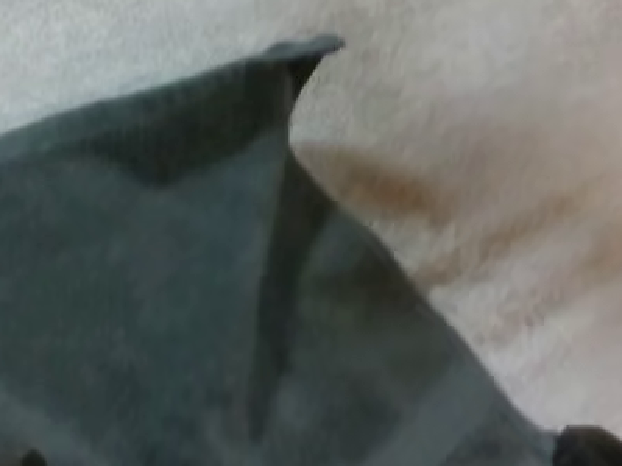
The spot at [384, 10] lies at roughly 53 centimetres from the camera.
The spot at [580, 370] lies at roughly 49 centimetres from the camera.
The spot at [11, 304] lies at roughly 37 centimetres from the camera.
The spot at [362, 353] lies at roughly 43 centimetres from the camera.
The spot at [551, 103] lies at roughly 56 centimetres from the camera.
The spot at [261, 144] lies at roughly 46 centimetres from the camera.
